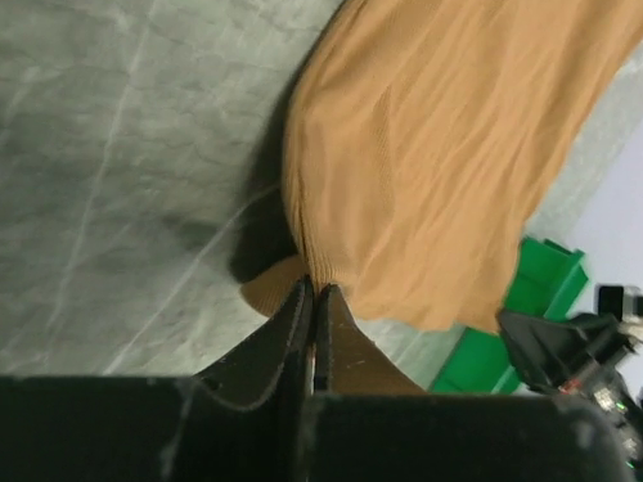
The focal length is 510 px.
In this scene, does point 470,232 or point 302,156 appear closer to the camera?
point 302,156

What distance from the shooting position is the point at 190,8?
12.0 centimetres

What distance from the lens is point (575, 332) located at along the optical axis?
474mm

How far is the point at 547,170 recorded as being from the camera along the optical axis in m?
0.385

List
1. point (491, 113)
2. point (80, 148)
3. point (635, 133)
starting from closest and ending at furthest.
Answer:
point (80, 148), point (491, 113), point (635, 133)

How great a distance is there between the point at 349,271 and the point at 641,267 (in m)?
0.755

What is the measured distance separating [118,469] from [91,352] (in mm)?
139

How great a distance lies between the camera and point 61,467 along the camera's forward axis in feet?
0.102

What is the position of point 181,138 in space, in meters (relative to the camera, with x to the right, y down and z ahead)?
(-0.038, -0.028, 0.138)

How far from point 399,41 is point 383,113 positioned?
2.9 centimetres

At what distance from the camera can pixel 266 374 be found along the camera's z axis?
0.267 ft

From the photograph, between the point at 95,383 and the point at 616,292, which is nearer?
the point at 95,383

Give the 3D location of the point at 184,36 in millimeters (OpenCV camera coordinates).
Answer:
(-33, -50, 123)

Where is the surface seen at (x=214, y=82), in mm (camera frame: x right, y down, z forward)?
(-29, -43, 137)

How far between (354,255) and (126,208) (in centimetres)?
10.6

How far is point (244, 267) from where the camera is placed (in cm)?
19.2

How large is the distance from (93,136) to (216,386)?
0.075 m

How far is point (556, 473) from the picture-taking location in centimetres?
3.0

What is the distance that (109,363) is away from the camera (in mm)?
164

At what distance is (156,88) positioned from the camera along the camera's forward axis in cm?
12.5

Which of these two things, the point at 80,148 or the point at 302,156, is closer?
the point at 80,148

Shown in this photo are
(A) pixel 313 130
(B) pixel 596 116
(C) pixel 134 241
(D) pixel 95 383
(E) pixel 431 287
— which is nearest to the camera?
(D) pixel 95 383

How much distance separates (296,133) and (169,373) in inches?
4.09
